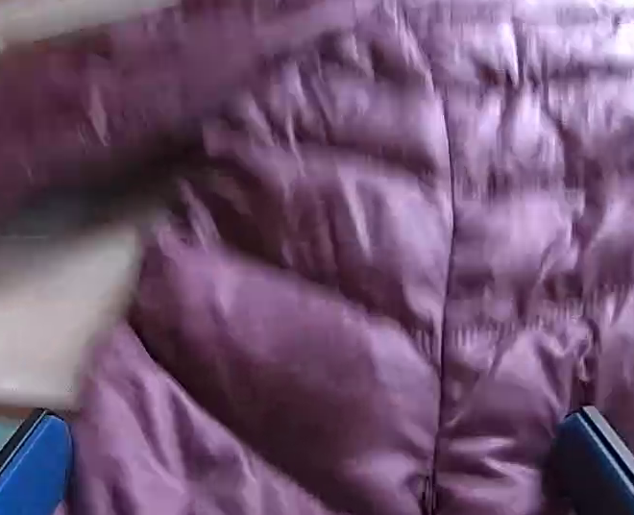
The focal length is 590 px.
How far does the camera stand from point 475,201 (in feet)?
0.546

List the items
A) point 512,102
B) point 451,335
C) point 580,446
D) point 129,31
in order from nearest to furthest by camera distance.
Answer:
point 580,446 < point 451,335 < point 512,102 < point 129,31

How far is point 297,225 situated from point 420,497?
8.0 centimetres

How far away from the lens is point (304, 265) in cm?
15.1

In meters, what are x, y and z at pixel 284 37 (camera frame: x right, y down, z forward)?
(-0.012, -0.086, 0.222)

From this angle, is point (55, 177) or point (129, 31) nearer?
point (55, 177)

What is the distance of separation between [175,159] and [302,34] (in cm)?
7.1

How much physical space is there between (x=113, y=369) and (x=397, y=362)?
68 mm

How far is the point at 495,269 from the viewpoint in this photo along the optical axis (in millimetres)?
145

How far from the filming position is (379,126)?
18.6 centimetres

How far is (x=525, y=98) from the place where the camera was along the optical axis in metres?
0.198

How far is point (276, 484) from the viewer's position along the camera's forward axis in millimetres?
113

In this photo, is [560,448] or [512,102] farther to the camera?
[512,102]

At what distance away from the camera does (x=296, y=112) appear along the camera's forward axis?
195mm

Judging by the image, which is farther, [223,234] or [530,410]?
[223,234]

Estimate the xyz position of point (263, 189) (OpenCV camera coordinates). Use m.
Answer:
(-0.015, -0.019, 0.168)

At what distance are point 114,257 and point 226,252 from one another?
0.059 m

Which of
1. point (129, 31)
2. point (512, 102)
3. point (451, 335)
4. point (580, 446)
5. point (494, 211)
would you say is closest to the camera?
point (580, 446)

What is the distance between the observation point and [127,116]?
0.664 ft

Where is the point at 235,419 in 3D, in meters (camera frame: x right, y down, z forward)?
(-0.018, 0.036, 0.126)

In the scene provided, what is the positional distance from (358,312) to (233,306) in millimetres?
31

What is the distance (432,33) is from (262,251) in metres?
0.128

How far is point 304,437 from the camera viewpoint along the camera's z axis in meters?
0.119
